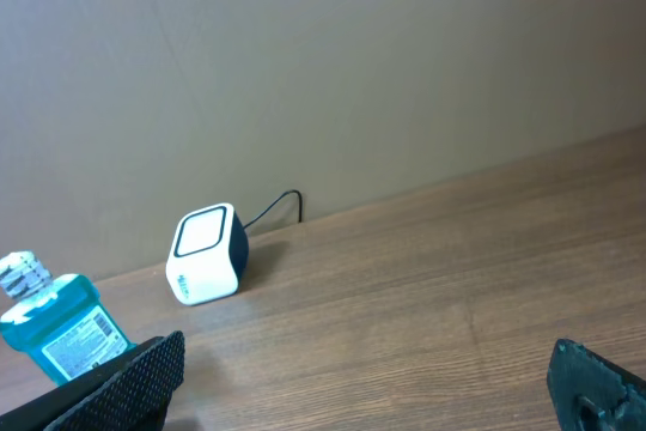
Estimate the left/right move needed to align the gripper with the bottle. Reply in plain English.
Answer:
Probably 274mm left.
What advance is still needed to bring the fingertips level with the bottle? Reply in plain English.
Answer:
198mm in the pointing direction.
